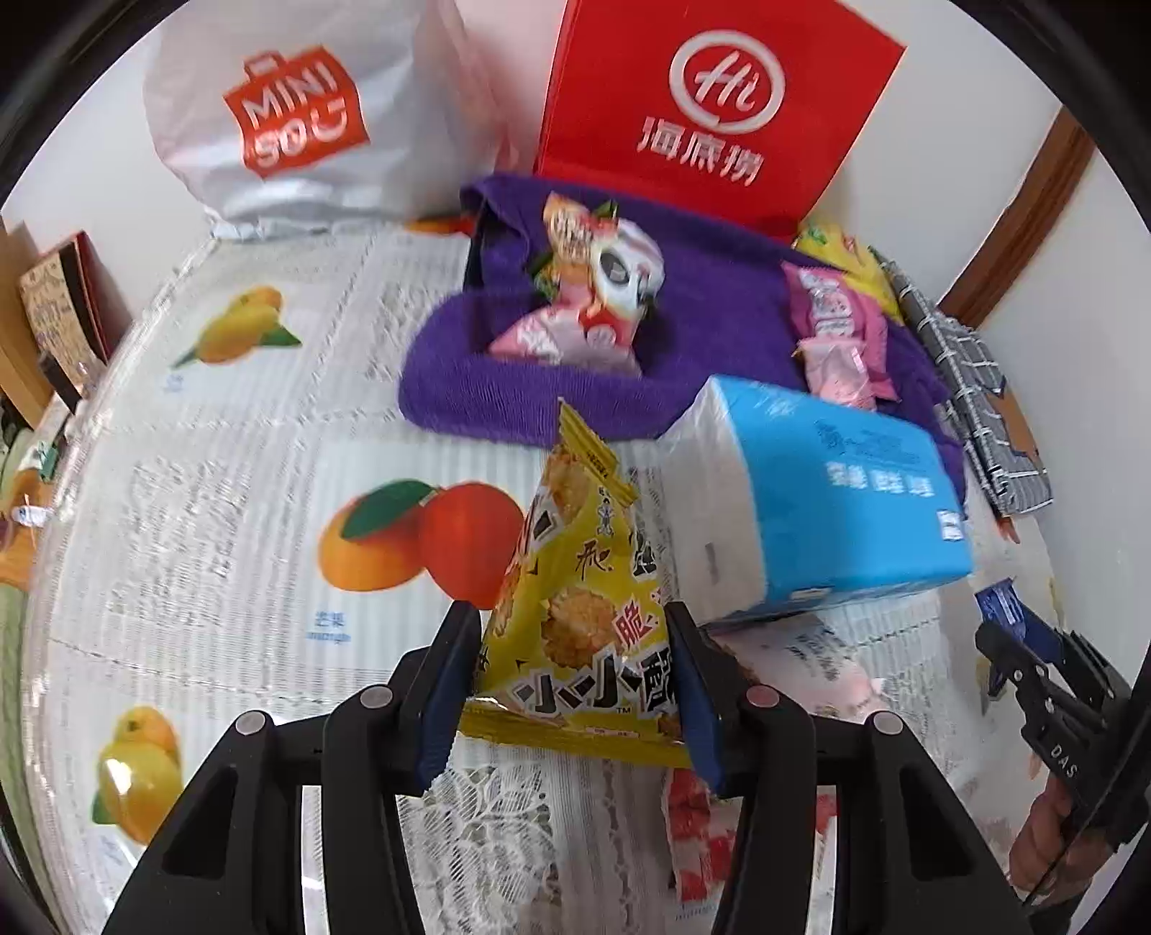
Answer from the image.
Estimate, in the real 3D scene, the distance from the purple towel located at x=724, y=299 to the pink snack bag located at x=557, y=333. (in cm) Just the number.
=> 17.5
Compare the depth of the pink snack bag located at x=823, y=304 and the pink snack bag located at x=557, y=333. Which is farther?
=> pink snack bag located at x=823, y=304
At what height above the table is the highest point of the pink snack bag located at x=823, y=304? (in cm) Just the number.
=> 6.0
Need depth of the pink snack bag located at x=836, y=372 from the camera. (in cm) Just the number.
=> 23.0
